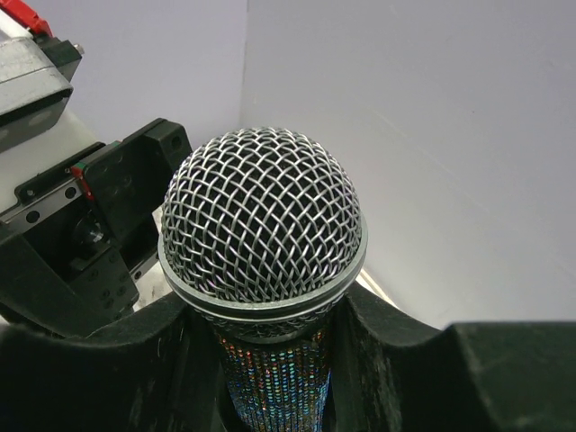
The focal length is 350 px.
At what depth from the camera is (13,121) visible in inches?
5.04

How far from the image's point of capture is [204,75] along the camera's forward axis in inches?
23.78

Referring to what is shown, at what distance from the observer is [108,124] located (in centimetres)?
55.8

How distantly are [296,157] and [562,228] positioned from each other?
0.343 m

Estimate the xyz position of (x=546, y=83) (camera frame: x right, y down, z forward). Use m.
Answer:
(0.212, -0.112, 0.289)

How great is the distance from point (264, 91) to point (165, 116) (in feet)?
0.586

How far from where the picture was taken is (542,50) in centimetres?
28.4

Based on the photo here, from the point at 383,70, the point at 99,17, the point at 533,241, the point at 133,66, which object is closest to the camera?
the point at 533,241

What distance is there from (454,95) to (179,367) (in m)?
0.370

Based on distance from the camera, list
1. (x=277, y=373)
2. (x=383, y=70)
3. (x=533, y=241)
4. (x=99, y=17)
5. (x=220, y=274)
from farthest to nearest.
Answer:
(x=99, y=17) > (x=383, y=70) > (x=533, y=241) > (x=277, y=373) > (x=220, y=274)

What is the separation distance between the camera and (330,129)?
0.526 meters

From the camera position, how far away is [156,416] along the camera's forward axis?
2.76 inches

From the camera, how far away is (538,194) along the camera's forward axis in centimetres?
32.6

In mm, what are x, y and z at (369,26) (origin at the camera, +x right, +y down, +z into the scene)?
(92, -222, 406)

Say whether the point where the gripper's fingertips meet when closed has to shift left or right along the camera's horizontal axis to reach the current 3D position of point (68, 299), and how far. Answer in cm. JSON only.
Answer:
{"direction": "left", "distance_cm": 9.2}

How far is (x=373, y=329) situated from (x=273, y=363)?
0.128 feet

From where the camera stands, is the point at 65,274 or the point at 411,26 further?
the point at 411,26

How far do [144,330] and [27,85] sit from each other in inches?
4.20

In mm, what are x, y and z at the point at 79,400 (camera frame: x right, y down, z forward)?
(-30, 26, 50)

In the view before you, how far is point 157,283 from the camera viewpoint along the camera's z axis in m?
0.506

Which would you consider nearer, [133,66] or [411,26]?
[411,26]

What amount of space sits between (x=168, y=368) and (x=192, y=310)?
1.9 cm

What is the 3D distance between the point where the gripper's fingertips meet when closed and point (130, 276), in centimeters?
11.3

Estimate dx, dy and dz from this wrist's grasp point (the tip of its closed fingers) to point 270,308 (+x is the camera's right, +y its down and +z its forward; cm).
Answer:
(0.2, 0.0, -7.2)

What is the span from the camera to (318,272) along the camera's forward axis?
0.080 metres

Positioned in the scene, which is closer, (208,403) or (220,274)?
(220,274)

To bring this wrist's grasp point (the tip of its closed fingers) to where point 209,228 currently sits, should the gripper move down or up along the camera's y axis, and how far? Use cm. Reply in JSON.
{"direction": "up", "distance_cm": 1.7}
